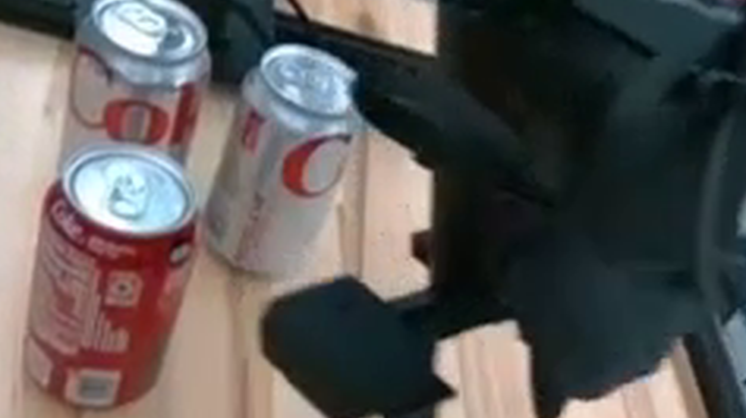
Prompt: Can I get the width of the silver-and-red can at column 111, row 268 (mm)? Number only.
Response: 60

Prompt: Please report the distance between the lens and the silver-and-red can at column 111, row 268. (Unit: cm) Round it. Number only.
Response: 42

